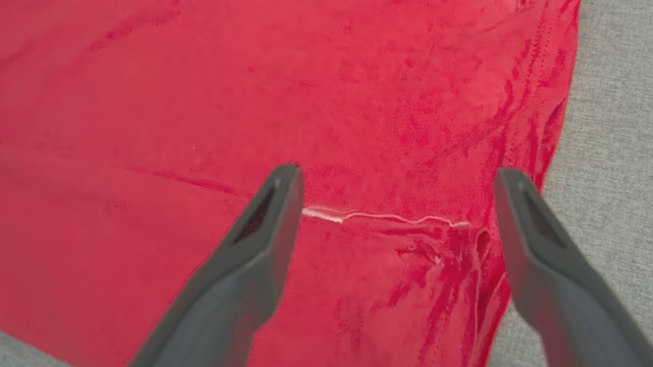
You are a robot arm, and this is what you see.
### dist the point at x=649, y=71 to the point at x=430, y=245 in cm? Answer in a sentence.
My estimate is 12.6 cm.

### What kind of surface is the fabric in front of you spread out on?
It is lying on a grey surface with a woven, fabric-like texture.

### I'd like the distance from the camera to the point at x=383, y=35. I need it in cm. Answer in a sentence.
That's 24.4 cm.

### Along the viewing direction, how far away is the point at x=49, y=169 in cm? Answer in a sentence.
That's 26.1 cm.

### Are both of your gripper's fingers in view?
Yes, both of my gripper's fingers are visible.

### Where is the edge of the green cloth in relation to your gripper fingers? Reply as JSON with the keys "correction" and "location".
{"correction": "The cloth is red, not green.", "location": "One of its edges runs down the right side of the view, passing near the right finger."}

